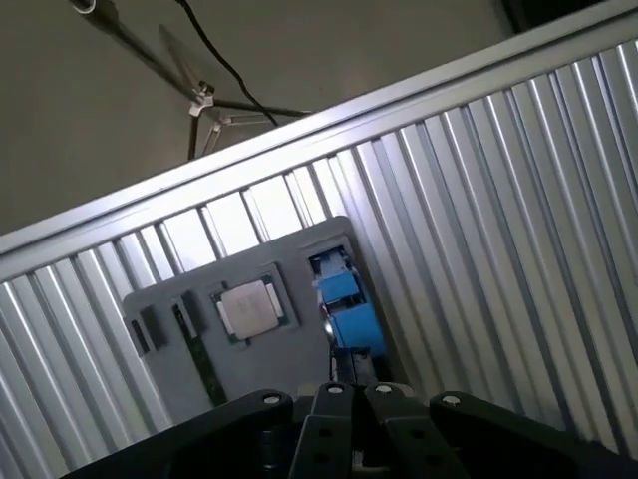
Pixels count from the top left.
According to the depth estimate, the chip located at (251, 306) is 32 centimeters from the camera.
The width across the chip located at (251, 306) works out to 5 centimeters.
